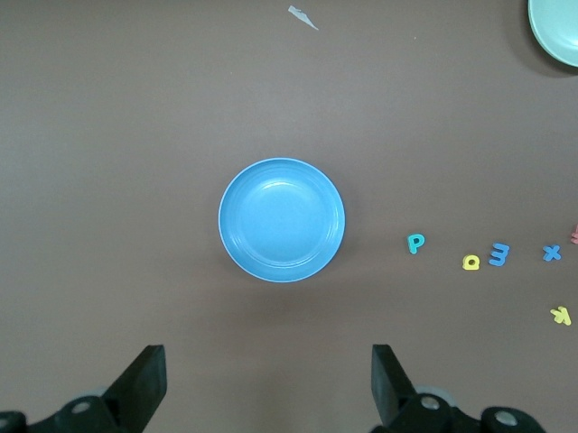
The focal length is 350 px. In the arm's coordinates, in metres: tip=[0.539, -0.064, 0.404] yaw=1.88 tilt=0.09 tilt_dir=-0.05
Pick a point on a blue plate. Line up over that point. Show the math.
Blue plate: pixel (283, 218)
Where the gripper would land: (293, 215)
Gap right in the image ~ -0.016 m
Gap up in the image ~ -0.004 m
Image right, in the arm's axes = (cos(yaw), sin(yaw)) = (cos(1.88), sin(1.88)) = (-0.304, 0.953)
Image up, in the arm's axes = (-sin(yaw), cos(yaw)) = (-0.953, -0.304)
Move = gap right * image right + gap up * image up = -0.016 * (-0.304, 0.953) + (-0.004) * (-0.953, -0.304) = (0.009, -0.014) m
Goal = tip + move = (0.539, -0.064) + (0.009, -0.014) = (0.548, -0.078) m
Distance to move = sqrt(0.009**2 + (-0.014)**2) = 0.017 m
Lined up before moving (within 0.02 m)? 0.017 < 0.02, so yes
